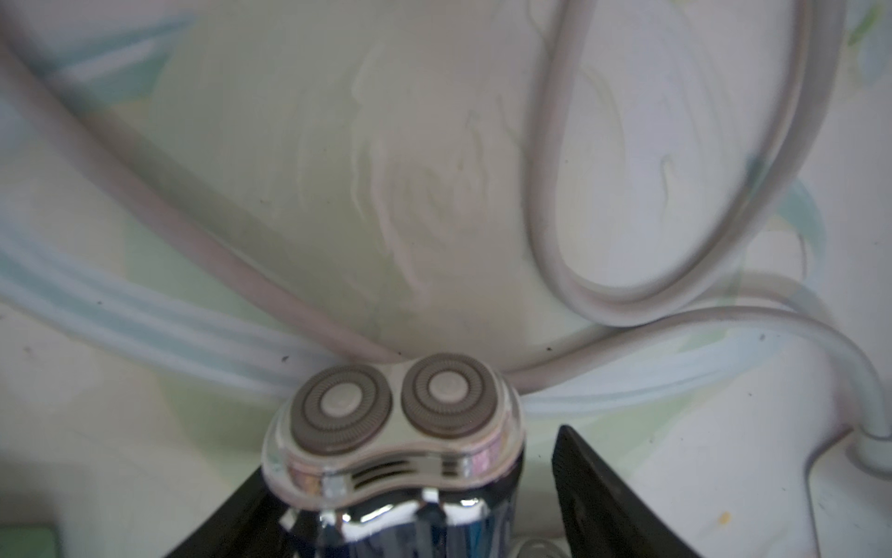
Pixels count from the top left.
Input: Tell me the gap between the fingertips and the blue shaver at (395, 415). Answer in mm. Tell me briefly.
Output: Right now, the blue shaver at (395, 415) is 37 millimetres from the gripper tips.
